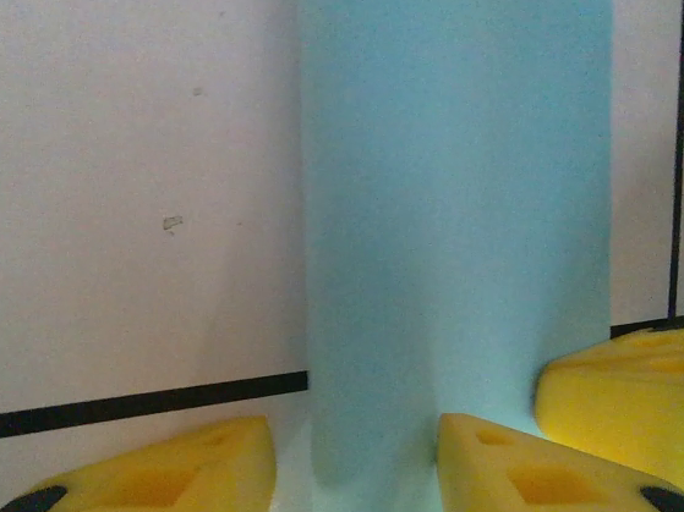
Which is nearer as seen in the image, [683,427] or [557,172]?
[683,427]

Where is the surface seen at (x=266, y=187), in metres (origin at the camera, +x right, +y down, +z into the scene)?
(-0.014, -0.013, 0.090)

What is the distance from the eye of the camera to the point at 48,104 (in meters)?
0.07

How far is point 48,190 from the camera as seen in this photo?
0.07 metres

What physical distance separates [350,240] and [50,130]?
0.178 feet

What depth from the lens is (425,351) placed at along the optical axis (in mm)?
105

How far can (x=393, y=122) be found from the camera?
10.0cm

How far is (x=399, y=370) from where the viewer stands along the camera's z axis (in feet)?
0.34

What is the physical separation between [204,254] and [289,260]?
1.6 cm

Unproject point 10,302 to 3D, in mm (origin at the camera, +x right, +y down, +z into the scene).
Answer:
(-51, 7, 74)

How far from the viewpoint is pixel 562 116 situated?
12.0cm

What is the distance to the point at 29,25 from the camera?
0.07 m

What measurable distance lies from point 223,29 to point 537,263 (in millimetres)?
88

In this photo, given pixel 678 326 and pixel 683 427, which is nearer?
pixel 683 427

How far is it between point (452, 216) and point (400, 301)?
22 mm

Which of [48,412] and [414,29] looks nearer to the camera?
[48,412]

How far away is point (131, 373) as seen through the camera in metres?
0.08

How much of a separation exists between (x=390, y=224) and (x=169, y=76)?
4.9 cm

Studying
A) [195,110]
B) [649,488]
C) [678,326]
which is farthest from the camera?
[678,326]

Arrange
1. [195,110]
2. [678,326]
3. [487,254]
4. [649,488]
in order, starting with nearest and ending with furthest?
[649,488], [195,110], [487,254], [678,326]

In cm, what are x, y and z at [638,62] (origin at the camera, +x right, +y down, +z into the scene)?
(8.1, -5.3, 13.1)

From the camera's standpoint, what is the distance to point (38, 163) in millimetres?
75
